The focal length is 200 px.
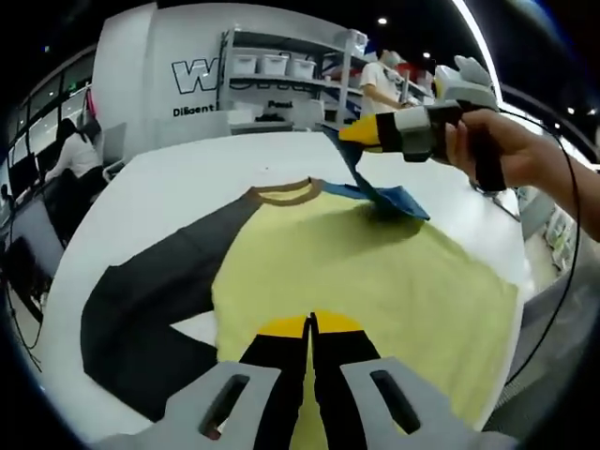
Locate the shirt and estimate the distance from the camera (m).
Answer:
(375, 281), 0.195 m

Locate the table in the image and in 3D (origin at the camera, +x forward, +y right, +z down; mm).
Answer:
(187, 197), at (321, -216, -51)

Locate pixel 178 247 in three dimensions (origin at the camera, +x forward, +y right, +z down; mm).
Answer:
(209, -155, 28)

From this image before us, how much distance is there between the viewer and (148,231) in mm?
230

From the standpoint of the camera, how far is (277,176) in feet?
1.38

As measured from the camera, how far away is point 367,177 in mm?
473

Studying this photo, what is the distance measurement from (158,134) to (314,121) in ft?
6.03

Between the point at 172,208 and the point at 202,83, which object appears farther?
the point at 202,83

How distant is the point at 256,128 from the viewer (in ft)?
7.18

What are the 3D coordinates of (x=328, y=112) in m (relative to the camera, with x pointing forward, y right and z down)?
(2.653, 0.362, -1.708)

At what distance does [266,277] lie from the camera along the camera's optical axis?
7.43 inches

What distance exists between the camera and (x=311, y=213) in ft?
0.97

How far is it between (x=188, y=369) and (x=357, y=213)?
0.965 ft

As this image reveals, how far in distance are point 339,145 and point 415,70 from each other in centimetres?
509.8

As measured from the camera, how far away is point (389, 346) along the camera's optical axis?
132mm

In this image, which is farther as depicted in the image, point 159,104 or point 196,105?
point 196,105

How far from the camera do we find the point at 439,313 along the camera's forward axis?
15.6 cm

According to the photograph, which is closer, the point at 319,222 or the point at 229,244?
the point at 229,244

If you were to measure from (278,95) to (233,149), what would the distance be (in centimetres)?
233.2
